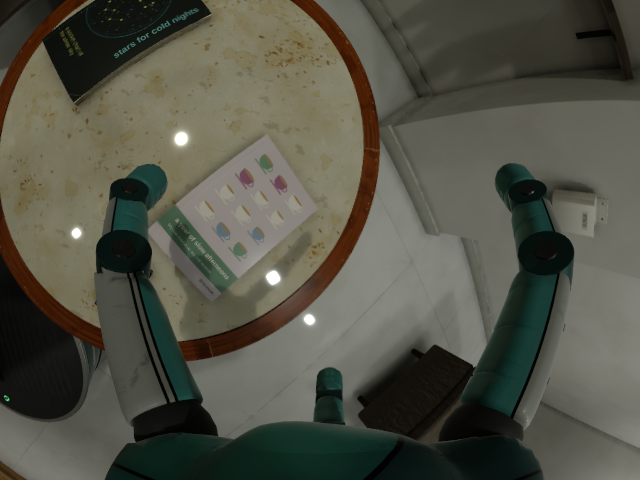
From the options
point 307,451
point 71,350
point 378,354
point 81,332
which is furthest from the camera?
point 378,354

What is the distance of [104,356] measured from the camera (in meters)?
0.65

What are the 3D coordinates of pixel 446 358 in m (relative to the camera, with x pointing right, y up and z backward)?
(0.599, -0.561, -1.108)

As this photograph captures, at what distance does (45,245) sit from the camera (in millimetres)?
229

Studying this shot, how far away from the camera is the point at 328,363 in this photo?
1.07 m

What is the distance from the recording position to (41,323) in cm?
36.5

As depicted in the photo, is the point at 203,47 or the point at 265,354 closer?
the point at 203,47

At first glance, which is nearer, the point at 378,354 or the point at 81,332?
the point at 81,332

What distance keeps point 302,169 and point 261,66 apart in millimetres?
167

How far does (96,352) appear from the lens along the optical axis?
52.3 cm

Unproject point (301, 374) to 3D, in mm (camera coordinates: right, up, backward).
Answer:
(-75, -548, -1015)

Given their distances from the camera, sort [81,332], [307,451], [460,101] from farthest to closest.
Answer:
1. [460,101]
2. [81,332]
3. [307,451]

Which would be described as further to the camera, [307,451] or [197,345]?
[197,345]

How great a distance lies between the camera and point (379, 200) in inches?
40.98

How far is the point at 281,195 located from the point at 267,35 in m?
0.25

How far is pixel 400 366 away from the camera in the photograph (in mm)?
1308

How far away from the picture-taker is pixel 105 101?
0.24 meters

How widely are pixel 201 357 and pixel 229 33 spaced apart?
18.93 inches

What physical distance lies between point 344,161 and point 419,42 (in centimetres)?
87.1

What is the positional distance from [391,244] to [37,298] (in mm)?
1126

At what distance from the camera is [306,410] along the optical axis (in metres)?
1.07

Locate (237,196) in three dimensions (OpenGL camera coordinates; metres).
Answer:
(-0.108, 0.057, -0.341)

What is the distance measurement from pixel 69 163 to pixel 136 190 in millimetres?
299
